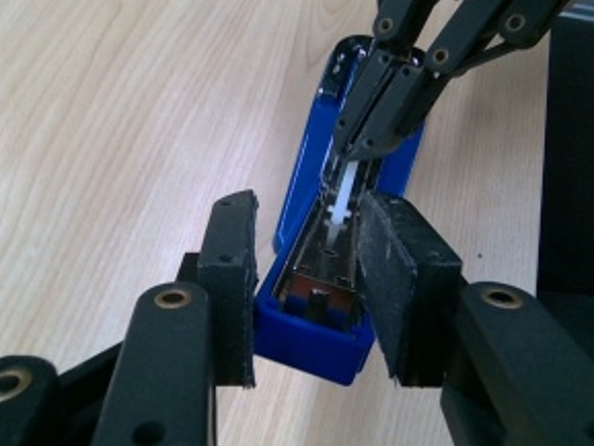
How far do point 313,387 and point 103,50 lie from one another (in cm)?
22.2

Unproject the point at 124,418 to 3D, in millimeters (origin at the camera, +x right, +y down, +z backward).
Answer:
(-20, 23, -51)

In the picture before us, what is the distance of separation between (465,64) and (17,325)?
0.206 m

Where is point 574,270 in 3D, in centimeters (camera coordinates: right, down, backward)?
(17.8, 3.0, -30.0)

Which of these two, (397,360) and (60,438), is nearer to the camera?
(60,438)

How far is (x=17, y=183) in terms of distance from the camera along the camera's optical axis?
21.6 cm

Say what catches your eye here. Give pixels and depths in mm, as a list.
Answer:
- blue stapler [321, 336]: 91 mm

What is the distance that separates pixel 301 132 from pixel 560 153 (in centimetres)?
18.3

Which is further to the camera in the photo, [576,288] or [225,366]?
[576,288]

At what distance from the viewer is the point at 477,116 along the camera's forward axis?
0.242m

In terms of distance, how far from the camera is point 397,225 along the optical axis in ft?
0.299

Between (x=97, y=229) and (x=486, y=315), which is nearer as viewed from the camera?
(x=486, y=315)

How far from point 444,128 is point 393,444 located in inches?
6.08

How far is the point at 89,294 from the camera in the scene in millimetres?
193

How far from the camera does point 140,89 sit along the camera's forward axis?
0.245 m

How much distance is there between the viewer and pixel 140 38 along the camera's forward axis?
262 millimetres

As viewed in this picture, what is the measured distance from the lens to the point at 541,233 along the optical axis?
30.5 centimetres

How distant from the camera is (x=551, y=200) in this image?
0.995 feet
